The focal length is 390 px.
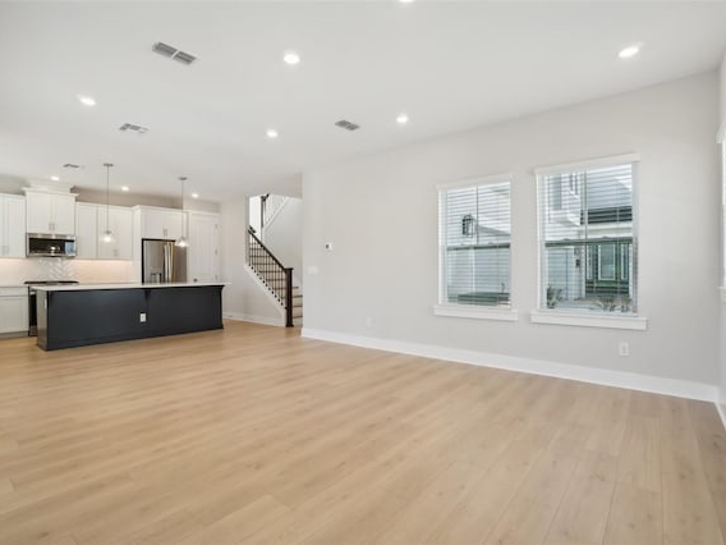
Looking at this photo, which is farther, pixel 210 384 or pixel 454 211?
pixel 454 211

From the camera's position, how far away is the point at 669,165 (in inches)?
152

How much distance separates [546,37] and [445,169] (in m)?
2.29

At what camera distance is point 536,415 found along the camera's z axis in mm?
3279

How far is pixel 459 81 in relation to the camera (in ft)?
12.3

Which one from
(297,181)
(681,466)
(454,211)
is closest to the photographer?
(681,466)

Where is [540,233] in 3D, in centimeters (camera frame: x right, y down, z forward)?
(205, -45, 459)

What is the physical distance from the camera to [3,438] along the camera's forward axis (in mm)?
2637

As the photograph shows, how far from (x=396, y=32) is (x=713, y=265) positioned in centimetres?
350

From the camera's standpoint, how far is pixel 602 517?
193 centimetres

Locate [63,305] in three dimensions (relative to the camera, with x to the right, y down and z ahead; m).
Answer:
(-4.64, 0.51, 5.74)

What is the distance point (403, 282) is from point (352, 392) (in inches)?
90.1

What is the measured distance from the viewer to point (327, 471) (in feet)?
7.51

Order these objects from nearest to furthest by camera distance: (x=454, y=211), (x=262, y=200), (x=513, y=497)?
(x=513, y=497) → (x=454, y=211) → (x=262, y=200)

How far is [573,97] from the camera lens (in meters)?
4.18

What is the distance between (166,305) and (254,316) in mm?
2440

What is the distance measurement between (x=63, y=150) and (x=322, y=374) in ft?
16.8

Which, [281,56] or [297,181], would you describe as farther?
[297,181]

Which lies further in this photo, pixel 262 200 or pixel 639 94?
pixel 262 200

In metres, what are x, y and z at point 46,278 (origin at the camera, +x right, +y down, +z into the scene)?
(-6.42, 0.12, 7.51)

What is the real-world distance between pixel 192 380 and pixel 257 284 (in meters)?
5.13

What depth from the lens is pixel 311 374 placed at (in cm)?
445

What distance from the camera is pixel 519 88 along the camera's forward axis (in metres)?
3.93
